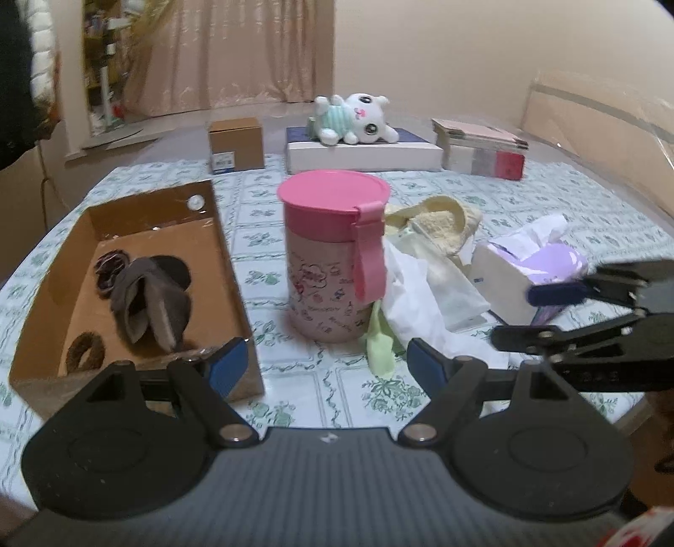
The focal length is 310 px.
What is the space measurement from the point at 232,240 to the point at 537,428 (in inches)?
16.46

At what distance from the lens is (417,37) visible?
4.024 feet

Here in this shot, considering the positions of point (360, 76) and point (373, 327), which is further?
point (360, 76)

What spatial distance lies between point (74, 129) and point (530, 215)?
2038 millimetres

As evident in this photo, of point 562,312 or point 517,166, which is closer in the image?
point 562,312

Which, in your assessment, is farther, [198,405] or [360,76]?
[360,76]

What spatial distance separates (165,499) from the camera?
1.48 inches

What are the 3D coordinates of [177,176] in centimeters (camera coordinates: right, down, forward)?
(-34.6, -20.5, 64.5)

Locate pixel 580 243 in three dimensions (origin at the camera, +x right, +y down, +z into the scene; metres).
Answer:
(0.466, -0.041, 0.442)

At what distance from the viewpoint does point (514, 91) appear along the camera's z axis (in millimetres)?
1431

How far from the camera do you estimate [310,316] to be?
0.896 ft

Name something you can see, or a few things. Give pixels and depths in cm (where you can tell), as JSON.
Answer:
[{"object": "pink-lidded cup", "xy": [332, 252], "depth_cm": 23.1}, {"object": "grey-brown cloth", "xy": [147, 303]}, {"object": "open cardboard box", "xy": [223, 254]}, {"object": "small brown box", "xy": [236, 142], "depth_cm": 63.8}, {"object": "purple tissue pack", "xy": [530, 277]}, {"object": "flat white box", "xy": [362, 157], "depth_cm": 65.1}]

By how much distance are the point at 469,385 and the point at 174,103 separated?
2.391m

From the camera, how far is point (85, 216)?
0.362 m

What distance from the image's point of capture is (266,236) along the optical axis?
432 mm

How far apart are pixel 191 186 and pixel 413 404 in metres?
0.414

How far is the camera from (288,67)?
1.810 metres

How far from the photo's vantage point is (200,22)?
152.3 centimetres
